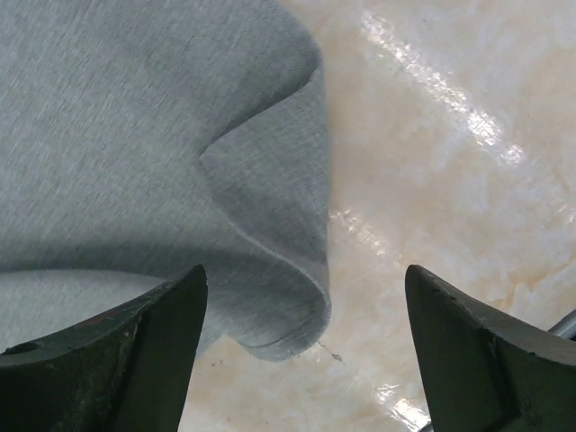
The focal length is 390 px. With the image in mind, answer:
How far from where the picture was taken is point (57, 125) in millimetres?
211

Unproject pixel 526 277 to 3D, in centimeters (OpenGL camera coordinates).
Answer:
(13.8, -3.6, -21.5)

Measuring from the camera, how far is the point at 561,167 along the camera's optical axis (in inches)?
7.56

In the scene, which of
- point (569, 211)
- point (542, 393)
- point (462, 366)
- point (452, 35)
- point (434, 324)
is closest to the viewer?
point (542, 393)

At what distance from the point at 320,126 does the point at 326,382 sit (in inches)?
6.55

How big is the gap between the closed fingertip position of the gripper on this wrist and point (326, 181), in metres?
0.07

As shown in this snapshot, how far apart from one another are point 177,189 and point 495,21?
7.05 inches

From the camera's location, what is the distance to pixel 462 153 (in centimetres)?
19.5

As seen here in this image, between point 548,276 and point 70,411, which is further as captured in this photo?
point 548,276

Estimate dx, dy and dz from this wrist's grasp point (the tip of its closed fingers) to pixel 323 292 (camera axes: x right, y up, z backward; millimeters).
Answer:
(13, -21, -67)

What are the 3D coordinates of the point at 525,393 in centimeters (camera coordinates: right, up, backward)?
(4.0, -3.0, -6.2)

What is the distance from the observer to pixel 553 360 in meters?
0.06

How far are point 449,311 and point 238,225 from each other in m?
0.14

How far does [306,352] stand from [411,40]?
0.19 m

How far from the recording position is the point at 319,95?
7.31 inches

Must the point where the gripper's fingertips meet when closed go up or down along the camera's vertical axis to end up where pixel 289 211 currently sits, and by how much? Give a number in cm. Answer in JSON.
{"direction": "up", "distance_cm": 2.4}

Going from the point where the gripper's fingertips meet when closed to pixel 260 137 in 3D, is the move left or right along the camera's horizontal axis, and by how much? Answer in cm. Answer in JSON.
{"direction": "left", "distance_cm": 2.0}

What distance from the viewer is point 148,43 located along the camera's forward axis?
19.3 centimetres

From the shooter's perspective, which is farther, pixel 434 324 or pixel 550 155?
pixel 550 155

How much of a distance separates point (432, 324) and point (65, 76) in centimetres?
20.5

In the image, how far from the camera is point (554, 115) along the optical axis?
0.18 meters

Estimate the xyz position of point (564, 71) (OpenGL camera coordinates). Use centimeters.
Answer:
(13.4, 7.0, -17.7)

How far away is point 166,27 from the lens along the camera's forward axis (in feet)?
0.62

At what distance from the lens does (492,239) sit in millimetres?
209

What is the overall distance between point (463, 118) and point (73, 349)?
0.19m

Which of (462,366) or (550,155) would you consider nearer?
(462,366)

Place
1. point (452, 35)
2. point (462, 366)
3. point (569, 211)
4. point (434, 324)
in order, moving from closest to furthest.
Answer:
point (462, 366), point (434, 324), point (452, 35), point (569, 211)
